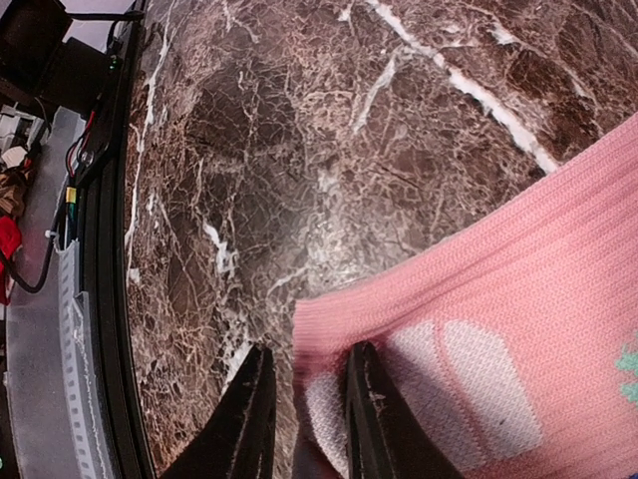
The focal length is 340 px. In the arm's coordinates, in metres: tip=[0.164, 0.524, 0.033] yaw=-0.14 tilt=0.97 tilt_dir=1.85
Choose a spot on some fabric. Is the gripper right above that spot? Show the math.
Fabric: pixel (501, 331)
Going straight down, the gripper lands at: (344, 356)
Error right in the image ~ 0.044 m
Error up in the image ~ 0.005 m
Image right, in the arm's axes = (cos(yaw), sin(yaw)) = (cos(-0.14), sin(-0.14)) = (0.990, -0.140)
Image up, in the arm's axes = (-sin(yaw), cos(yaw)) = (0.140, 0.990)
Move = error right * image right + error up * image up = 0.044 * (0.990, -0.140) + 0.005 * (0.140, 0.990) = (0.044, -0.001) m
Goal = tip + move = (0.164, 0.524) + (0.044, -0.001) = (0.208, 0.523) m
Distance to move = sqrt(0.044**2 + (-0.001)**2) = 0.044 m
Lined up (within 0.02 m)? 0.044 >= 0.02, so no
